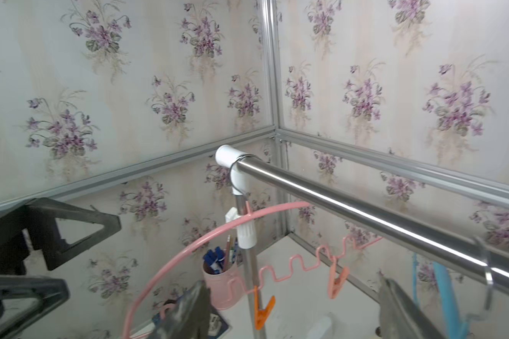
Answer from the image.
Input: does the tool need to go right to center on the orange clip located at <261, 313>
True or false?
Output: False.
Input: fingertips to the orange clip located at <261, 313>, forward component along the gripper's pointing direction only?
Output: 0.194 m.
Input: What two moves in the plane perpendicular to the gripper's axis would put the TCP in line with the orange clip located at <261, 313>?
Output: Left: 0.049 m / down: 0.317 m.
